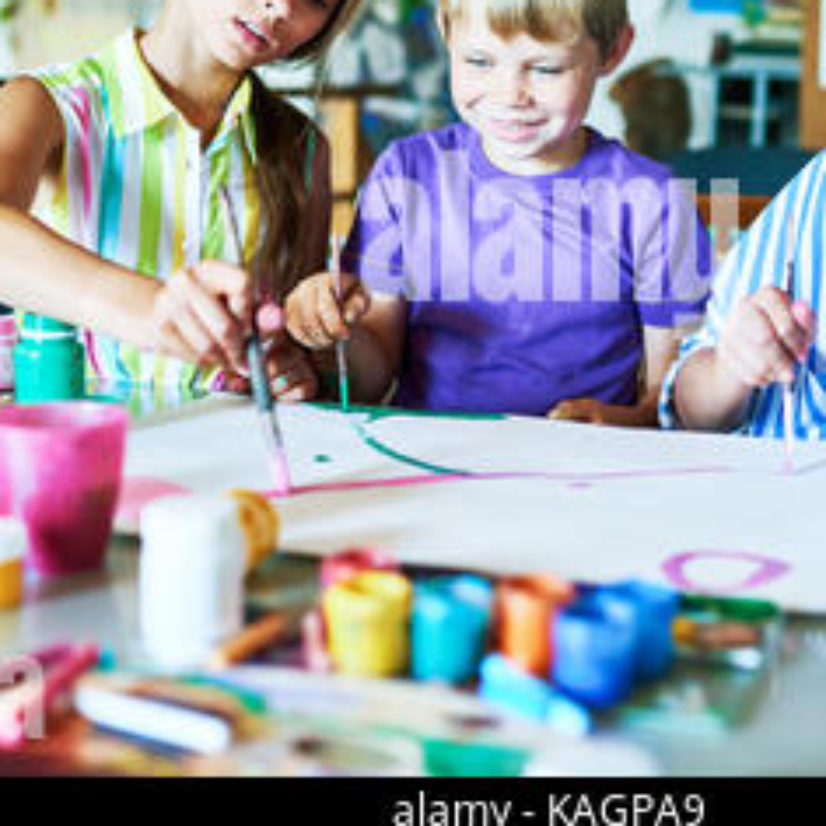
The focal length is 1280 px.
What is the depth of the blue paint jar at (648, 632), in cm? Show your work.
Edge pixels: (619, 582), (660, 677)
Physical size ≈ 4.4 cm
Size in the image = √((660 − 619)² + (677 − 582)²) = 103 px
Distance from the camera = focal length × physical size ÷ size in the image = 1280 × 4.4 ÷ 103 = 54.7 cm
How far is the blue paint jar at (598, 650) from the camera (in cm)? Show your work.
Edge pixels: (590, 591), (590, 708)
Physical size ≈ 4.8 cm
Size in the image = 708 − 591 = 117 px
Distance from the camera = focal length × physical size ÷ size in the image = 1280 × 4.8 ÷ 117 = 52.5 cm
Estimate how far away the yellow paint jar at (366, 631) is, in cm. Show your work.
Edge pixels: (366, 569), (366, 678)
Physical size ≈ 4.7 cm
Size in the image = 678 − 569 = 109 px
Distance from the camera = focal length × physical size ÷ size in the image = 1280 × 4.7 ÷ 109 = 55.2 cm
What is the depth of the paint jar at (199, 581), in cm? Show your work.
Edge pixels: (192, 494), (192, 668)
Physical size ≈ 7.8 cm
Size in the image = 668 − 494 = 174 px
Distance from the camera = focal length × physical size ÷ size in the image = 1280 × 7.8 ÷ 174 = 57.4 cm
